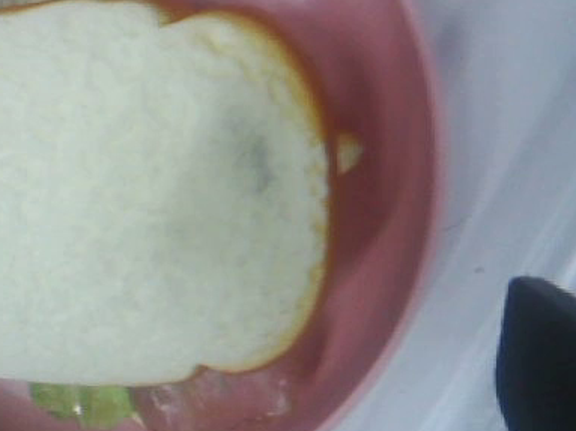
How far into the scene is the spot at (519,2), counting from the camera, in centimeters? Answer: Roughly 22.7 centimeters.
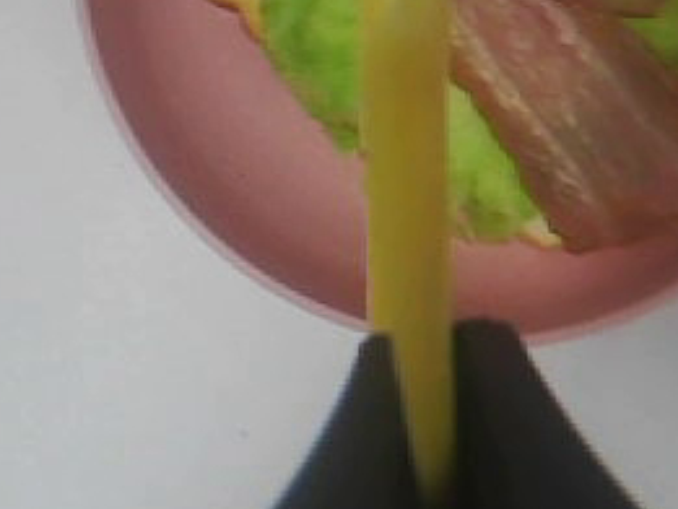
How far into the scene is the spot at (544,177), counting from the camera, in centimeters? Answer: Roughly 32.0 centimeters.
